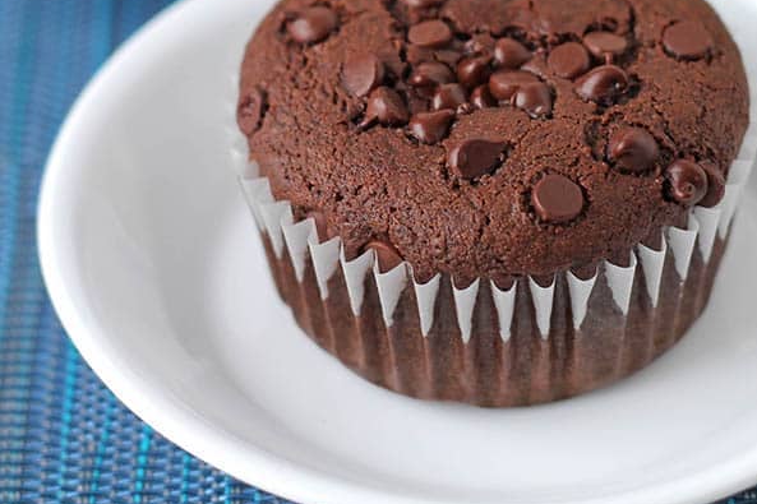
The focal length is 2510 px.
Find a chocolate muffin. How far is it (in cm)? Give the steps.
Position in the image: (494, 161)
Endpoints: (241, 130), (739, 184)
Apparent size = sqrt((739 - 241)^2 + (184 - 130)^2) = 501 px
True size: about 6.9 cm
Depth = focal length * true size / apparent size = 2510 * 6.9 / 501 = 34.6 cm
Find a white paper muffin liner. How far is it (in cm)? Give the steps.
Position in the image: (545, 303)
Endpoints: (289, 303), (706, 295)
Apparent size = sqrt((706 - 289)^2 + (303 - 295)^2) = 417 px
True size: about 5.8 cm
Depth = focal length * true size / apparent size = 2510 * 5.8 / 417 = 34.9 cm
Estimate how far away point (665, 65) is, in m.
0.354
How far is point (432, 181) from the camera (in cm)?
33.8
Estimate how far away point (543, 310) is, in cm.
34.0
